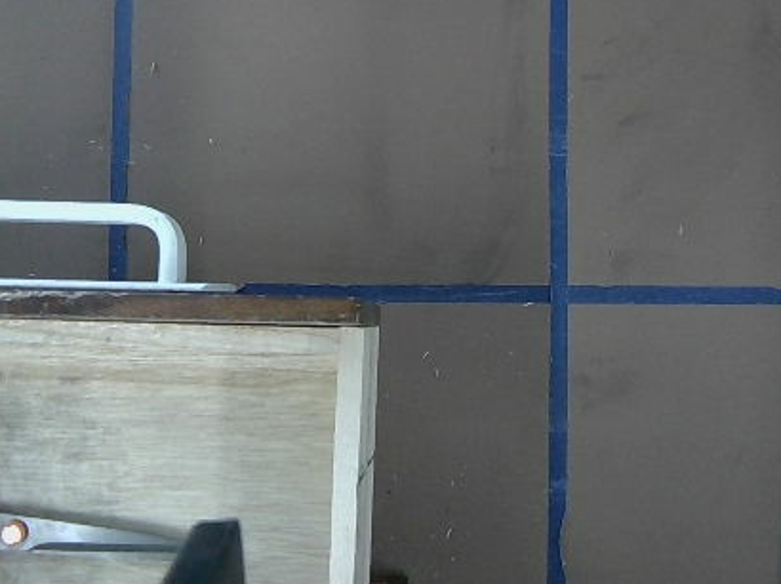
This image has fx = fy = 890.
To line the gripper up with the handle located at <176, 253> in its own frame, it must move 2.5 cm up.
Seen from the wrist camera, the handle located at <176, 253> is offset from the fingertips by 11.5 cm to the left.
